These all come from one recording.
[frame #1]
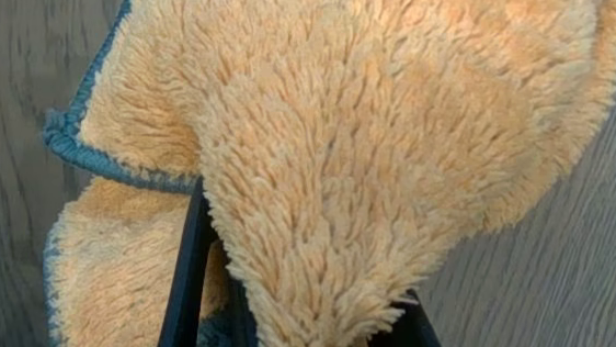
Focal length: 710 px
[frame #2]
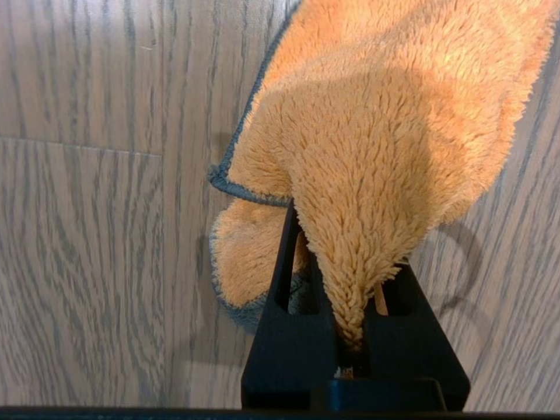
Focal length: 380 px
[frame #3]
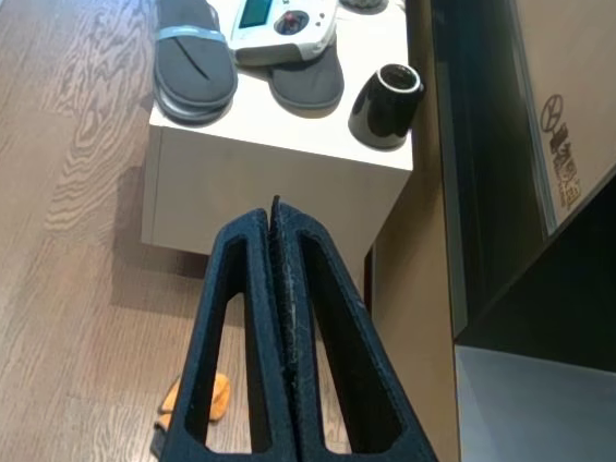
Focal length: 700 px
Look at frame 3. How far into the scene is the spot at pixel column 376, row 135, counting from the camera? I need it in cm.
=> About 103.7 cm
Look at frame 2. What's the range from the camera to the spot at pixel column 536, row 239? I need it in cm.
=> About 17.4 cm
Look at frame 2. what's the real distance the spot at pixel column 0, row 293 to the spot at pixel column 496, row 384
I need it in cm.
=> About 27.4 cm
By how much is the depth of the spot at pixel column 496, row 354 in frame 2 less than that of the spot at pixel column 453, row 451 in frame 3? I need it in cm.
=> 64.8 cm
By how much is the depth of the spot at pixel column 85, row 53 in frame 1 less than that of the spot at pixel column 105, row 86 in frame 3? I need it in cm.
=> 113.8 cm
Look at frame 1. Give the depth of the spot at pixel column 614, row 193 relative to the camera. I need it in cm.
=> About 45.8 cm
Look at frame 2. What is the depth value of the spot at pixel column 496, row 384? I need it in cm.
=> About 20.3 cm
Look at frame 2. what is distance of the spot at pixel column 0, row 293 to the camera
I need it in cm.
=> About 20.1 cm
